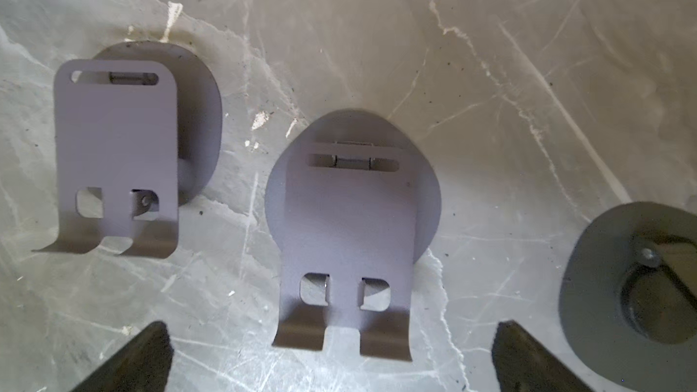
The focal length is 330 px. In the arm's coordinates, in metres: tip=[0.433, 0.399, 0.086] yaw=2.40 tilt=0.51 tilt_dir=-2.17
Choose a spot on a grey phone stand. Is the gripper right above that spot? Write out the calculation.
Grey phone stand: pixel (353, 188)
Spot straight below the gripper: (337, 278)
Error right in the image ≈ 0.007 m
Error up in the image ≈ 0.038 m
Image right, in the arm's axes = (cos(yaw), sin(yaw)) = (cos(2.40), sin(2.40)) = (-0.737, 0.675)
Image up, in the arm's axes = (-sin(yaw), cos(yaw)) = (-0.675, -0.737)
Move = error right * image right + error up * image up = 0.007 * (-0.737, 0.675) + 0.038 * (-0.675, -0.737) = (-0.031, -0.023) m
Goal = tip + move = (0.433, 0.399) + (-0.031, -0.023) = (0.402, 0.376) m
Length of the move = sqrt((-0.031)^2 + (-0.023)^2) = 0.039 m
Lined up (within 0.02 m)? 0.039 >= 0.02, so no
